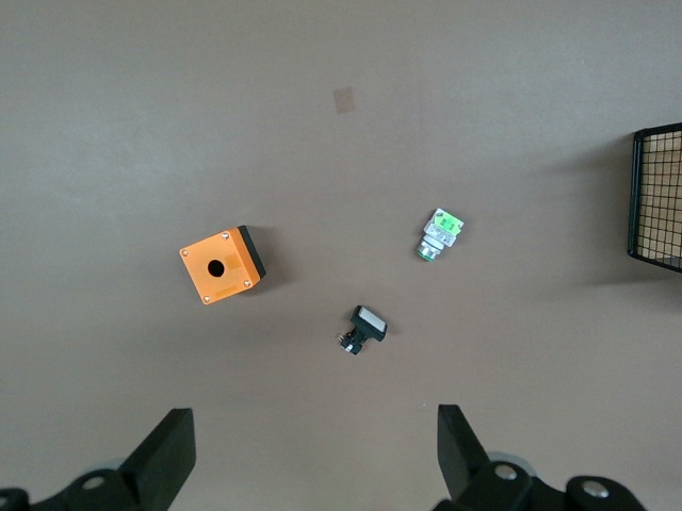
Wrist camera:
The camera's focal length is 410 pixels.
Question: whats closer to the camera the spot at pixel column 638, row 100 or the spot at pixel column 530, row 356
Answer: The spot at pixel column 638, row 100

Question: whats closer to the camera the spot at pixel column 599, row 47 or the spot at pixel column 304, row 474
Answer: The spot at pixel column 599, row 47

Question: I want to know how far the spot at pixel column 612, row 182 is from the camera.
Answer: Approximately 51.5 cm

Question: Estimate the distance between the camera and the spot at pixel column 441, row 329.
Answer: Approximately 57.3 cm

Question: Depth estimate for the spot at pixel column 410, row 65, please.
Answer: Approximately 50.4 cm

